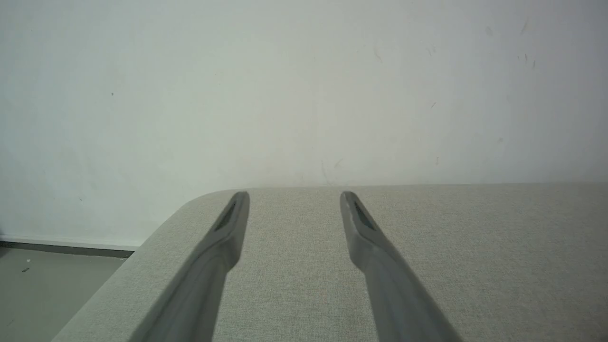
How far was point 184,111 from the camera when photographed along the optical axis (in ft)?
1.846

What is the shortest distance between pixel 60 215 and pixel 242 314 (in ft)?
3.367

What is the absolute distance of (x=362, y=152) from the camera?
0.558 m

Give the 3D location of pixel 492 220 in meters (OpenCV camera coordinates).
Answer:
(0.249, 0.072, 0.298)

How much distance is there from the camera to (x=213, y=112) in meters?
0.556

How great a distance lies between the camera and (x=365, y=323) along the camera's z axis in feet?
0.681

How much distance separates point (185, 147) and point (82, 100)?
0.935 feet

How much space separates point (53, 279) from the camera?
87.5 centimetres

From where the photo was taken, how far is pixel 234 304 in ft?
0.808

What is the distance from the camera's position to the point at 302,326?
0.704ft

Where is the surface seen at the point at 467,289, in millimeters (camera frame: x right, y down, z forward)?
(160, 120, 219)

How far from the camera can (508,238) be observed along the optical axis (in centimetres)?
26.6

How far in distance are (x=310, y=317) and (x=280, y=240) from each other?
0.396 feet

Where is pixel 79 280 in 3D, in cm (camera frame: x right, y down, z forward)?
(-86.6, 44.5, 85.5)

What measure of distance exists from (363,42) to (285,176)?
0.362m

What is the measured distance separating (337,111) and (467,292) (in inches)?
15.49

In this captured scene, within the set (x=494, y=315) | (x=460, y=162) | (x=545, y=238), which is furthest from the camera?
(x=460, y=162)

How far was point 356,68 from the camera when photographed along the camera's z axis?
0.468 metres

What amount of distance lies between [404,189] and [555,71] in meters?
0.384

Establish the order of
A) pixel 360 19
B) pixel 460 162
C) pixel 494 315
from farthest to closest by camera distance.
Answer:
pixel 460 162 → pixel 360 19 → pixel 494 315

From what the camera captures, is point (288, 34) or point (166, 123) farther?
point (166, 123)

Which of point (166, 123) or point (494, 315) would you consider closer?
point (494, 315)
